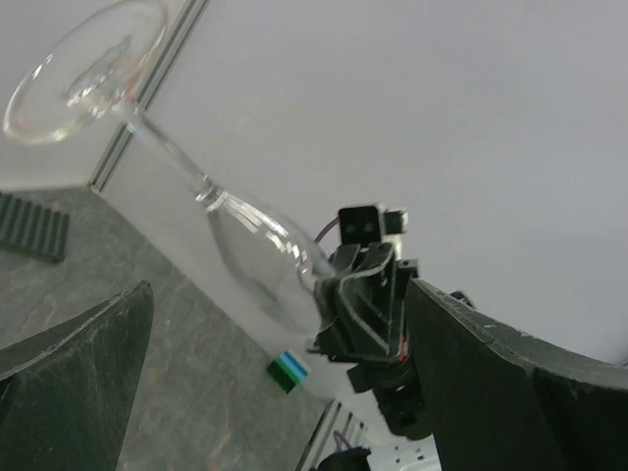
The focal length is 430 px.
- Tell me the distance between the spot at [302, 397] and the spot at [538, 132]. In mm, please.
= 632
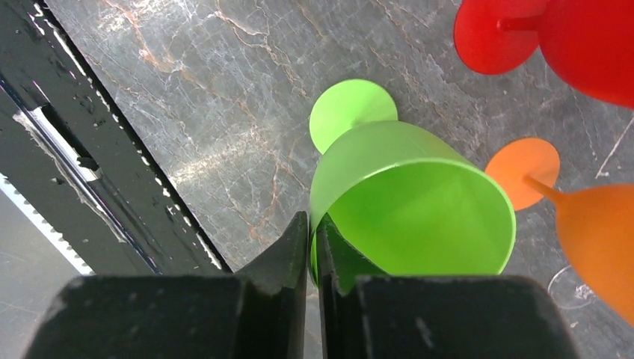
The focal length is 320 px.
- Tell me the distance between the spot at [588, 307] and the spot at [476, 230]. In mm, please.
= 368
